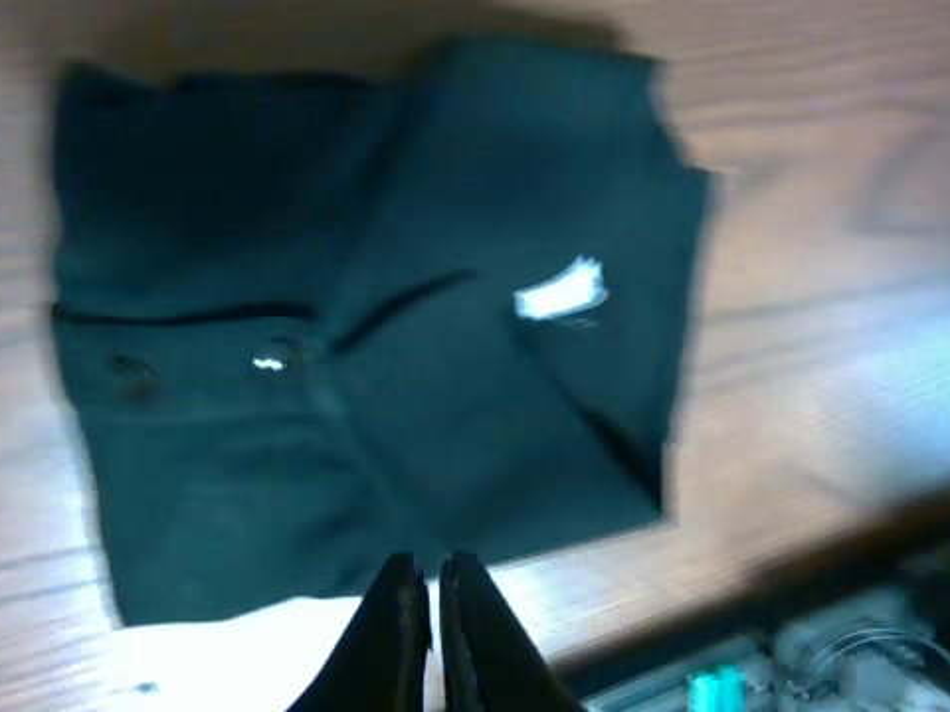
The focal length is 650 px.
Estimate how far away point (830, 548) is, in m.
0.324
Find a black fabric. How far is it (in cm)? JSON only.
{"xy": [313, 218], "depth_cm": 22.5}
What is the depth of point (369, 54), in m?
0.211
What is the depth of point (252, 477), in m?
0.235
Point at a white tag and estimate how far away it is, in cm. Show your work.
Location: (572, 293)
Endpoints: (515, 306), (603, 276)
Size in pixels = sqrt((603 - 515)**2 + (306 - 276)**2) = 93 px
Actual size ~ 3.8 cm
Depth = focal length * actual size / size in pixels = 650 * 3.8 / 93 = 26.6 cm
